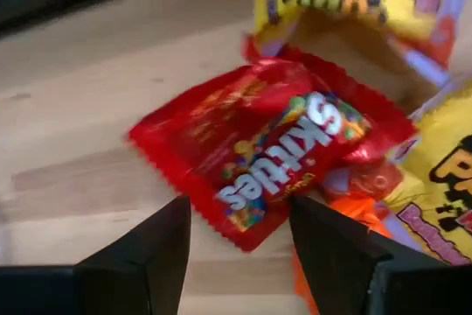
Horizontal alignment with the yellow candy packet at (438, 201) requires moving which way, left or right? Right.
